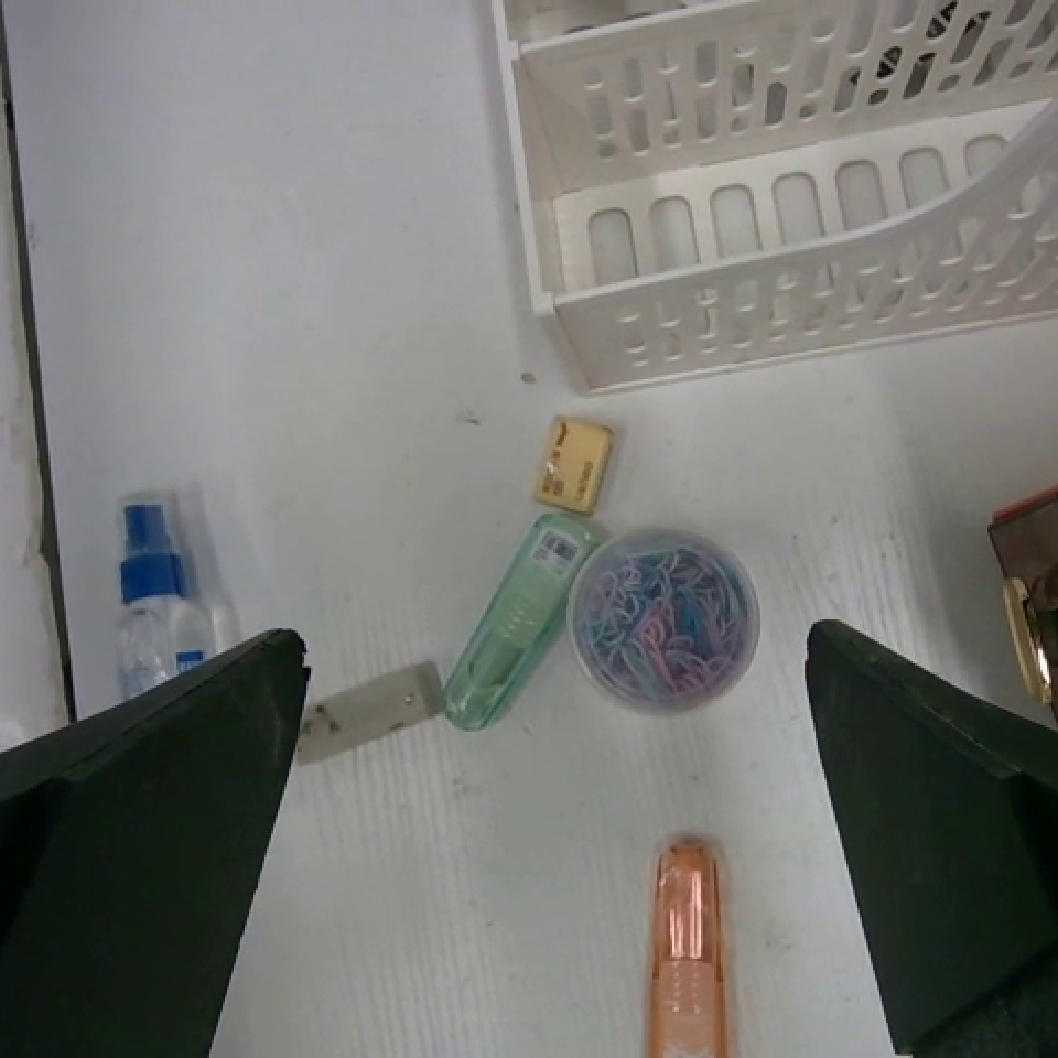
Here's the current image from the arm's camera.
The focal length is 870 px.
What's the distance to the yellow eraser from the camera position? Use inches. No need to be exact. 12
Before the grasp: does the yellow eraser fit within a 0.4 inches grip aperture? nope
